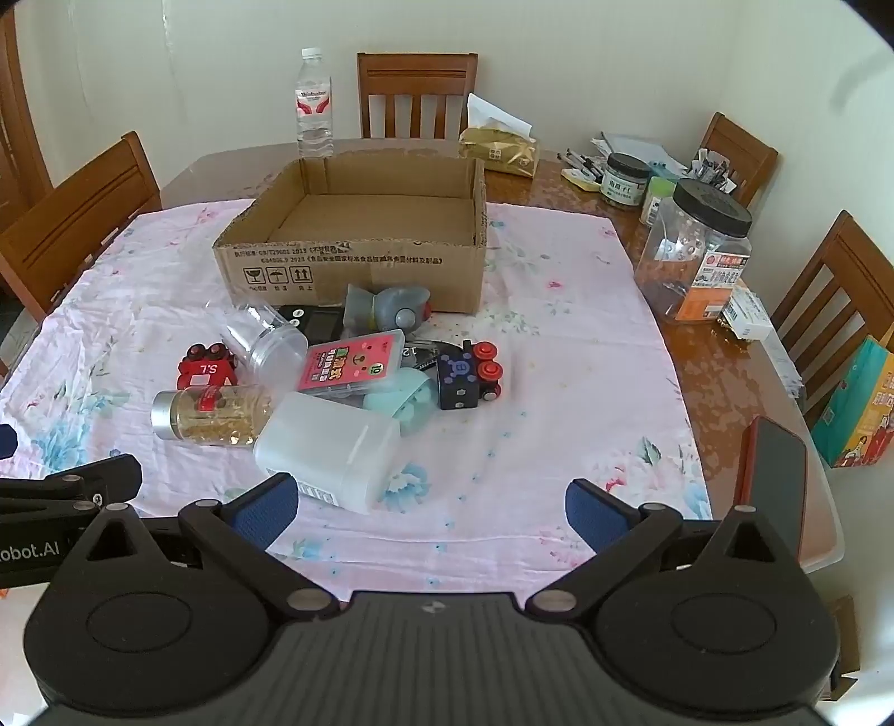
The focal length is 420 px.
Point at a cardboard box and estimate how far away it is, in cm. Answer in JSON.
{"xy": [374, 220], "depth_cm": 48.2}
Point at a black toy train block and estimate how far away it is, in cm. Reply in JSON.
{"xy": [470, 374], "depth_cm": 30.8}
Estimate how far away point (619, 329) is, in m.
0.39
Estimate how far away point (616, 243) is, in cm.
49.7
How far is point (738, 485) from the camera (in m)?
0.28
